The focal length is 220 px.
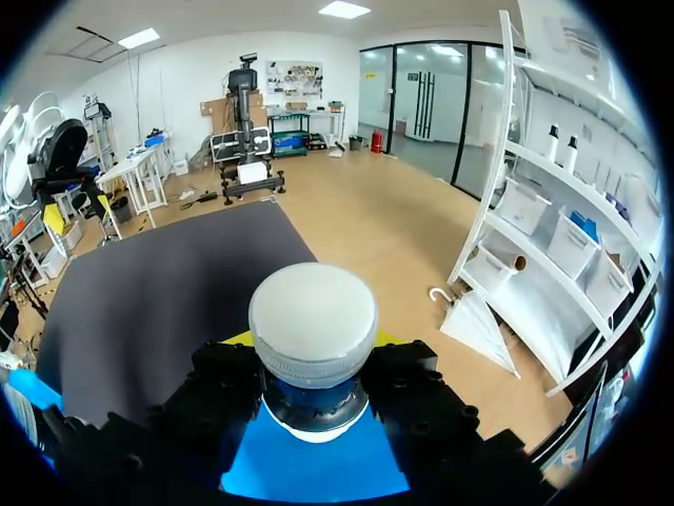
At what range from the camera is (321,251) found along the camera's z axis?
1.663 meters

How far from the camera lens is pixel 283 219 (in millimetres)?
489

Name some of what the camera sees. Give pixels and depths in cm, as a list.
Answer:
- cap (313, 316): 6.7 cm

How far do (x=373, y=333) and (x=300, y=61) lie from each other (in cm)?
452.5

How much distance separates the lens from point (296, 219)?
1975 millimetres

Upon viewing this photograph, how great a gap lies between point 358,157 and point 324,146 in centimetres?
78.4

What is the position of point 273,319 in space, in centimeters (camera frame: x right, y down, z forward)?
(-1.6, 2.3, 6.7)

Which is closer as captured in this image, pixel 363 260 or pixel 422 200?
pixel 363 260

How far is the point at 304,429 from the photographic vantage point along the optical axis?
81 millimetres

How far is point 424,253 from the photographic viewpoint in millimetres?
1648

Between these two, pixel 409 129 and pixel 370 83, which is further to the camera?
pixel 370 83

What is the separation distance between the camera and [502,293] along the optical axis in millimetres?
1007

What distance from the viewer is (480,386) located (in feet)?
2.502

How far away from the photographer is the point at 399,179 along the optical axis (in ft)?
9.228

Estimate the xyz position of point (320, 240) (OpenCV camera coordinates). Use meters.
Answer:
(-0.029, -0.046, 1.757)

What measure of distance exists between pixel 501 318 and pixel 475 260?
0.415m

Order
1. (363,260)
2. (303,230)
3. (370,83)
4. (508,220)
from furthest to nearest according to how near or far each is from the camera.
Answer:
(370,83) > (303,230) > (363,260) > (508,220)

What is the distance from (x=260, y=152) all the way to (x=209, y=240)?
10.105ft
